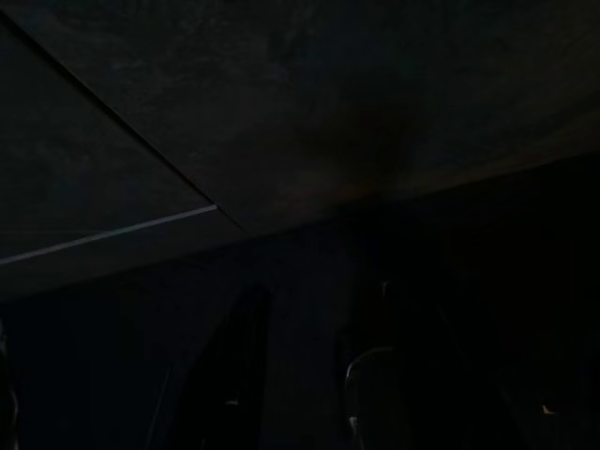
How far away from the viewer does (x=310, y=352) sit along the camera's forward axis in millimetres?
558

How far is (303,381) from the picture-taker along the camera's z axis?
21.87 inches

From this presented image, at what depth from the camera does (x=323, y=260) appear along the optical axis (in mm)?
564

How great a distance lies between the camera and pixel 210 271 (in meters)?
0.574
